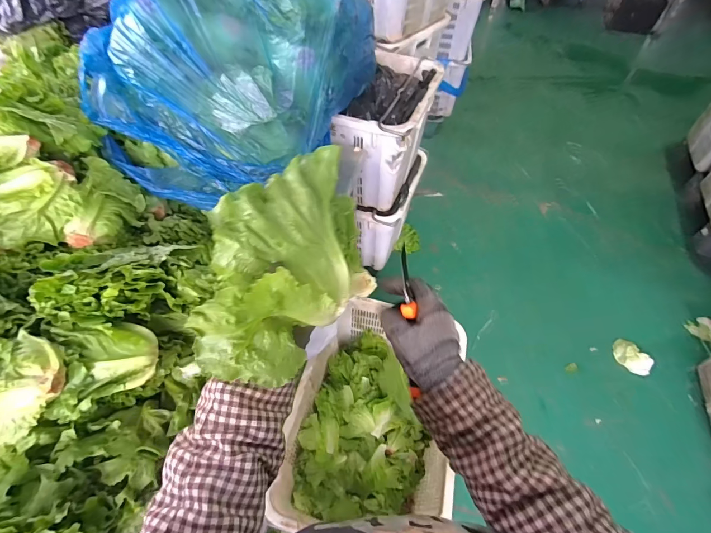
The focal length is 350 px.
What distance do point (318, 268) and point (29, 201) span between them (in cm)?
54.3

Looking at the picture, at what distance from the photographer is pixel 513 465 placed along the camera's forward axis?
301 mm

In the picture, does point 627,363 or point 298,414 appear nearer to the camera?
point 298,414

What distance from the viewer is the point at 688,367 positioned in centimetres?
154.6

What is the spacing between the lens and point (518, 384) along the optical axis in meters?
1.491

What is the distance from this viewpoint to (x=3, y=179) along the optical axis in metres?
0.565

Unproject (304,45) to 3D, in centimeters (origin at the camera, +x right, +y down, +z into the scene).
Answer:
(-9.6, -41.9, 66.2)

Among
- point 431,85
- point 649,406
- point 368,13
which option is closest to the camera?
point 368,13

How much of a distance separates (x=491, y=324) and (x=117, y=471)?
1455 mm

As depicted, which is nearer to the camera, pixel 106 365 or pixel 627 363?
pixel 106 365

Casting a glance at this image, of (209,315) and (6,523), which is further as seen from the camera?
(6,523)

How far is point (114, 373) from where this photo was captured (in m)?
0.484

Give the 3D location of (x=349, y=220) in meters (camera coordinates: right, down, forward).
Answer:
(-0.008, -0.059, 0.452)

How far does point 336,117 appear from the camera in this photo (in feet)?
3.338

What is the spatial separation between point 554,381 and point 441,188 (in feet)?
3.763

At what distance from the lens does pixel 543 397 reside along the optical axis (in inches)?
57.25

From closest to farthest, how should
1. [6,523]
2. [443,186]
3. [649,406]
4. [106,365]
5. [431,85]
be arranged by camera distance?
[6,523], [106,365], [431,85], [649,406], [443,186]

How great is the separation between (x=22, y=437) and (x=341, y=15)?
870 millimetres

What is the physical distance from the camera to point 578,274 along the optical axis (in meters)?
1.727

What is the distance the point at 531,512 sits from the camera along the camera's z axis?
0.291 metres

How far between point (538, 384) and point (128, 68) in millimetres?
1718

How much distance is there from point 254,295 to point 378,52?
49.82 inches

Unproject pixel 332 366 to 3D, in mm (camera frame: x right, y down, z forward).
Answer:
(-84, 372, 1295)
